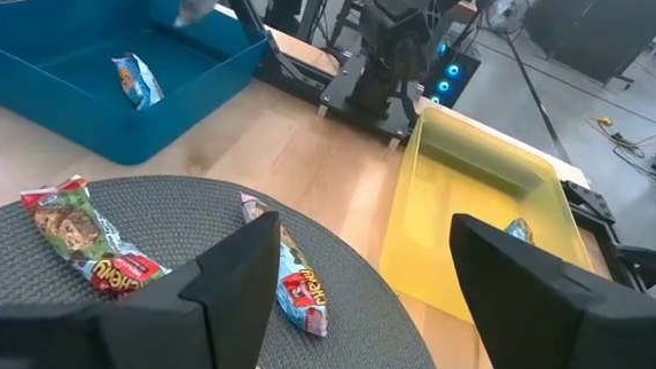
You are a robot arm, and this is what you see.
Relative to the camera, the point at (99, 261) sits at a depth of 9.2 inches.
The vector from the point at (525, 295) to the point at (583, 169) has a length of 129.4 inches.
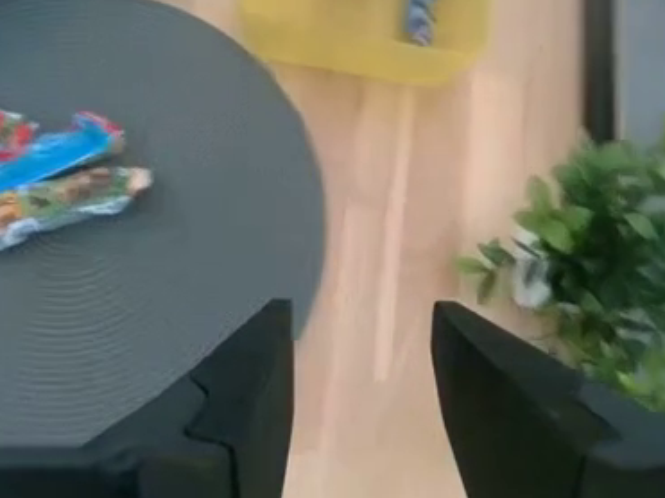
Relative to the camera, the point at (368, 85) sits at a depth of 18.6 inches.
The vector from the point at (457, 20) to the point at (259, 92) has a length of 6.9 inches.
